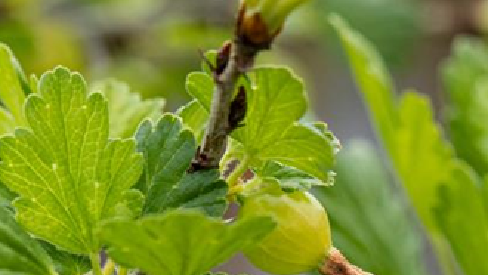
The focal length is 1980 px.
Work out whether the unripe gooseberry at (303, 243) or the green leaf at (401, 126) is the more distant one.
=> the green leaf
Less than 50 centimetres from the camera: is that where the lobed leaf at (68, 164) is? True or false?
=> true
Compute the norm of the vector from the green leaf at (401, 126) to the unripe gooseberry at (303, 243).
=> approx. 8.5 centimetres
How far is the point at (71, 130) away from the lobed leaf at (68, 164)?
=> approx. 0.4 centimetres
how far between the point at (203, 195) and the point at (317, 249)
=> approx. 1.7 centimetres
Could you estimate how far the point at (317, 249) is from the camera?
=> approx. 24.0 centimetres
